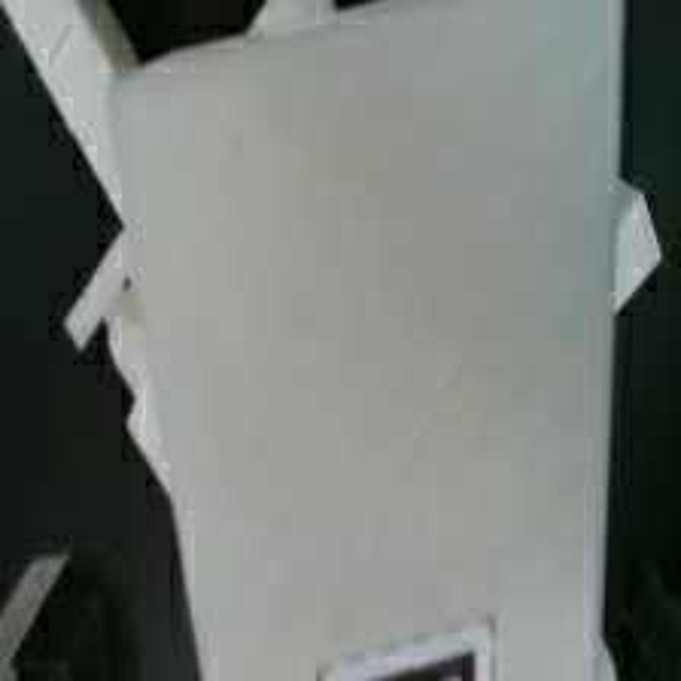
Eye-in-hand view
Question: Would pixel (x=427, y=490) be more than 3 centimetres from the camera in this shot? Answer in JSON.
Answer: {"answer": true}

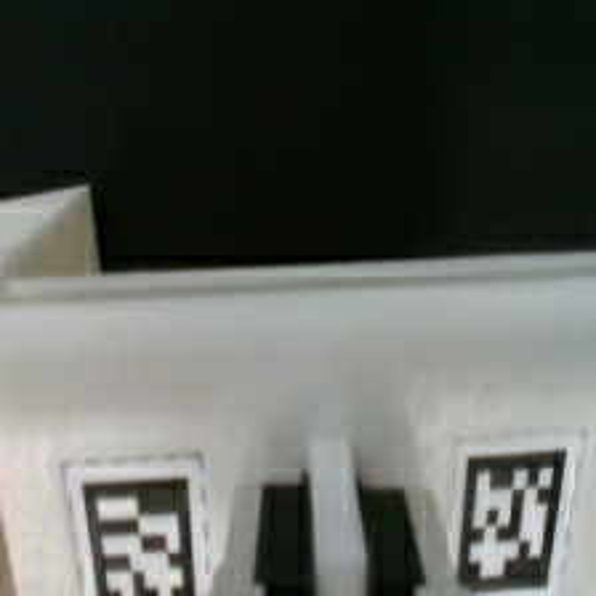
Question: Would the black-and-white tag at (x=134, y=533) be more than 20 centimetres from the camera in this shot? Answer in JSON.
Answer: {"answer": false}

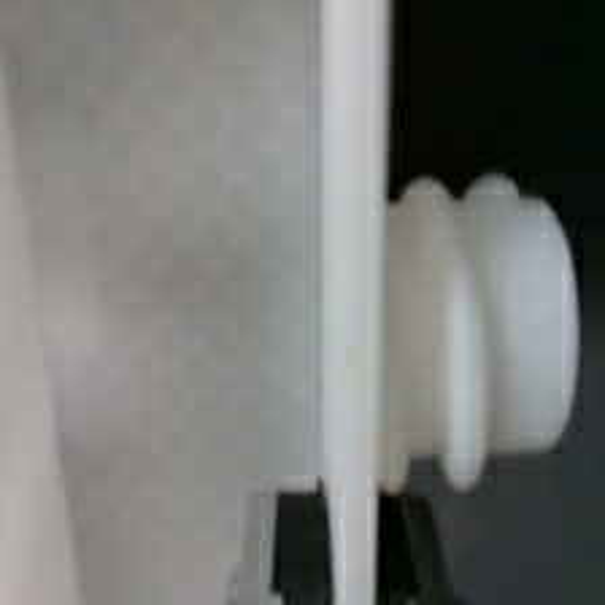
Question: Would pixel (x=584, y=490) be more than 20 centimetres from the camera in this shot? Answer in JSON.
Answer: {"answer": false}

